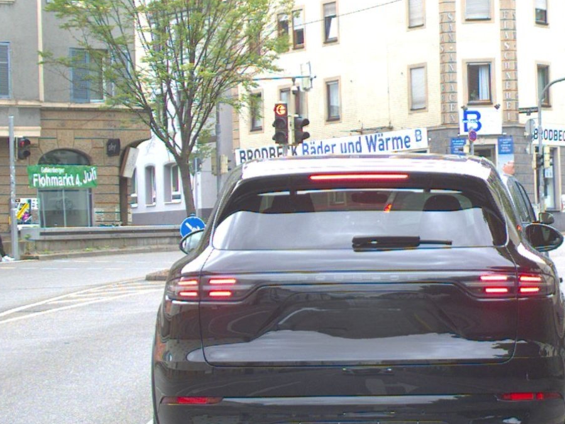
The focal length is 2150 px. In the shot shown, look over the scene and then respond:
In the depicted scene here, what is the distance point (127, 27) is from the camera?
2608 inches

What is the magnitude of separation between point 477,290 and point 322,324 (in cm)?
68

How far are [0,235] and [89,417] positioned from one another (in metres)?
41.8

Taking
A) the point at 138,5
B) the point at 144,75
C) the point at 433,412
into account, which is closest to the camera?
the point at 433,412

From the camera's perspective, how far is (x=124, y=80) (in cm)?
7179

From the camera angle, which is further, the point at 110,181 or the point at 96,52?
the point at 96,52

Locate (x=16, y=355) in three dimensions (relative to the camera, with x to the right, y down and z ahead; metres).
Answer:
(-2.46, 1.31, 20.07)

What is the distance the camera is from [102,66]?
67.0 meters

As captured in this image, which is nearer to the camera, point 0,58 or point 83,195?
point 83,195

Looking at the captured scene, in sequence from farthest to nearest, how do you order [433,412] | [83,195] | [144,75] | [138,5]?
[144,75] → [138,5] → [83,195] → [433,412]

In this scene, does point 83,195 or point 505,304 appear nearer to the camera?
point 505,304

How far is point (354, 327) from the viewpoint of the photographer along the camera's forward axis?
9.21 m

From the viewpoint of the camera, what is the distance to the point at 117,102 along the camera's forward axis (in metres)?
71.4

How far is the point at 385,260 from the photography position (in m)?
9.32

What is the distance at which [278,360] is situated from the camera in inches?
365

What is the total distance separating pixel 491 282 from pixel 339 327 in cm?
68

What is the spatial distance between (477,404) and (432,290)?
1.71 ft

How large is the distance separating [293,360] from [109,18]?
188 ft

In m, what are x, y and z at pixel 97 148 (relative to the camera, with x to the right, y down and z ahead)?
(-6.06, -2.07, 71.00)

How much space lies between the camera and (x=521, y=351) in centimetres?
928

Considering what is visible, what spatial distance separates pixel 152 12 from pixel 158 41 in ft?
18.0

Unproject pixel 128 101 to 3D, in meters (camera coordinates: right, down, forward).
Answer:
(-4.54, -3.24, 63.84)

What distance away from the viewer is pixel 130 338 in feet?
70.4
